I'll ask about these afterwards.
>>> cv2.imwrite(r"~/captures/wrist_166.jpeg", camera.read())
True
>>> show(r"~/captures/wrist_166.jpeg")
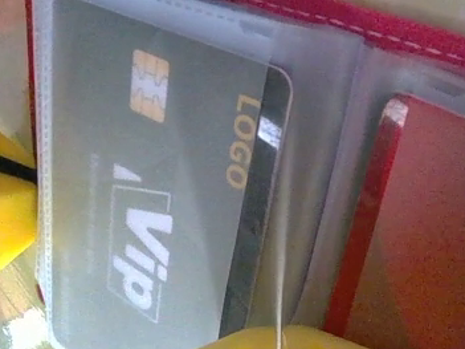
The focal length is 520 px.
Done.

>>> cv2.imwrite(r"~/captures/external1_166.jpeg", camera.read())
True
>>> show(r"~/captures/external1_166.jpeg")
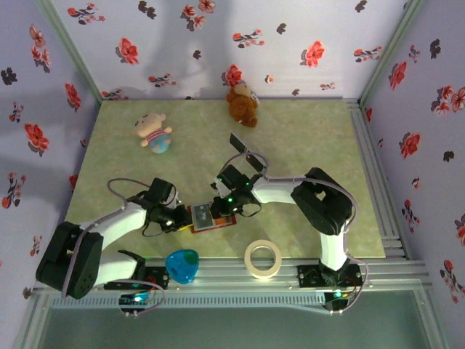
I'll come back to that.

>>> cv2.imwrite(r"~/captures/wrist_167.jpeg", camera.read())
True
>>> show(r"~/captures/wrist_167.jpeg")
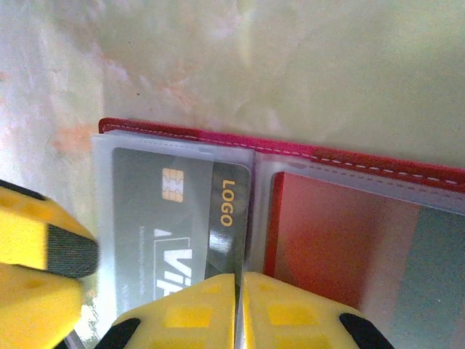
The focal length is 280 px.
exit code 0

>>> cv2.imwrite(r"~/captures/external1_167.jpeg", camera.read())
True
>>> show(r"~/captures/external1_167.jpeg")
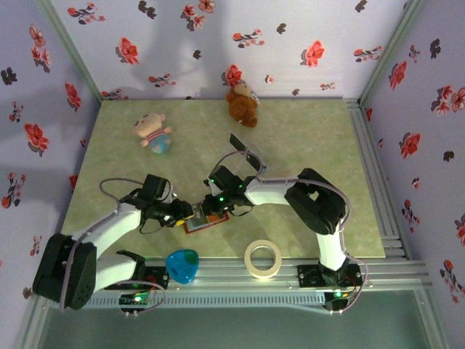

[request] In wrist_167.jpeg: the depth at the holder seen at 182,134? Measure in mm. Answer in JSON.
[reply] {"estimate_mm": 109}
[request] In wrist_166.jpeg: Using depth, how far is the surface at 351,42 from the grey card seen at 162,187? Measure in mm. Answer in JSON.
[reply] {"estimate_mm": 44}
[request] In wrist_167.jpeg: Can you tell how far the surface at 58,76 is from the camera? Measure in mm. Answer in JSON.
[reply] {"estimate_mm": 164}
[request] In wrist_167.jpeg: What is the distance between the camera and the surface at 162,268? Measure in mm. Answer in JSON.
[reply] {"estimate_mm": 109}
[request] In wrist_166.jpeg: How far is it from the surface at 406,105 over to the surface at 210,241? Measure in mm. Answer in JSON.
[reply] {"estimate_mm": 42}
